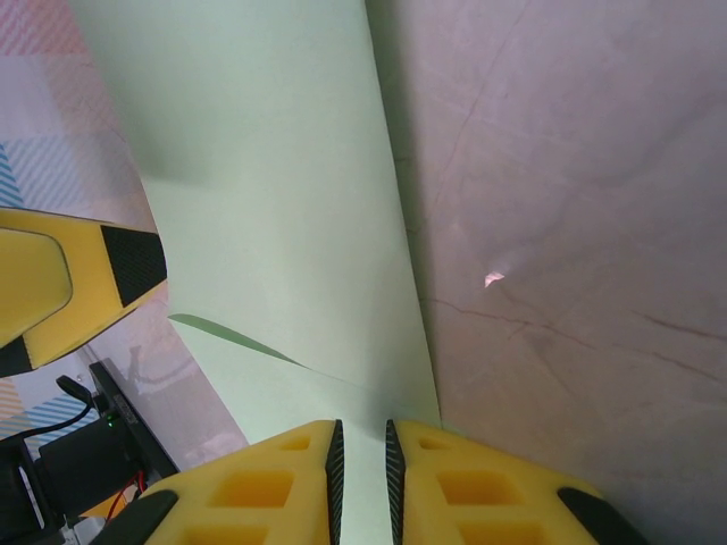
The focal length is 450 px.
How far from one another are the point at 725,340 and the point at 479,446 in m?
0.041

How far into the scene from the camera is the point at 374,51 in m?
0.066

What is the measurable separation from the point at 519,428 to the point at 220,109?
9.1cm

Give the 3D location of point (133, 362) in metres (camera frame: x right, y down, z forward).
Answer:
(-0.153, 0.060, 0.301)

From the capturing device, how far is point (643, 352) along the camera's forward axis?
5.2 centimetres

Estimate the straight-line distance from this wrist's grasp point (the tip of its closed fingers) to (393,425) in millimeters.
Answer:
10

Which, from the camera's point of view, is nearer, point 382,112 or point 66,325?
point 382,112

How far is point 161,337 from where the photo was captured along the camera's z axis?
22.0 centimetres

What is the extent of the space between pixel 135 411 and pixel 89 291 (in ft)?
0.839

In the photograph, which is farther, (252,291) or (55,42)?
(55,42)

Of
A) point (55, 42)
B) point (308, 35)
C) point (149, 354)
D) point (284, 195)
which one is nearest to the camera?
point (308, 35)

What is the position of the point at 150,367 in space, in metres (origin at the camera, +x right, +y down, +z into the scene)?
(-0.123, 0.055, 0.263)

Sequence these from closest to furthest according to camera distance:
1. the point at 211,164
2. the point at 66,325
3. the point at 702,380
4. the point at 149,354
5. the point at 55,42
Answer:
the point at 702,380
the point at 211,164
the point at 66,325
the point at 55,42
the point at 149,354

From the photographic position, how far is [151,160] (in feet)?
0.484

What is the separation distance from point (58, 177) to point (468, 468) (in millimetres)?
316

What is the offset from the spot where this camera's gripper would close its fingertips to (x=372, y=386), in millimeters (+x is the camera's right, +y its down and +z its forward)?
(1, -11, 1)

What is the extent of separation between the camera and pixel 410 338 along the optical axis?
8.0 cm

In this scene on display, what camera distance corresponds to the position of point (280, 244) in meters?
0.101

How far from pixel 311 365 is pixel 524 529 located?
0.207 ft

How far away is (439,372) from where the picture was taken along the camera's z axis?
79mm

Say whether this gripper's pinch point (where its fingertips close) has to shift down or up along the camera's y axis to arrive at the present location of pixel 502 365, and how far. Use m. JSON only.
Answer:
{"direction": "up", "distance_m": 0.021}

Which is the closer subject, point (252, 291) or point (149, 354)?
point (252, 291)

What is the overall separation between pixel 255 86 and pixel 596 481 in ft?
0.294

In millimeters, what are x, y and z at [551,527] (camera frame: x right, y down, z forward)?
(24, 31, 54)

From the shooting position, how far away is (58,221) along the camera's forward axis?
0.148 m

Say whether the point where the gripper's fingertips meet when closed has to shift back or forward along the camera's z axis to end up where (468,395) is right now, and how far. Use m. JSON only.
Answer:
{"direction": "back", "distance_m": 0.018}

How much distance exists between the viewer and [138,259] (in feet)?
0.495
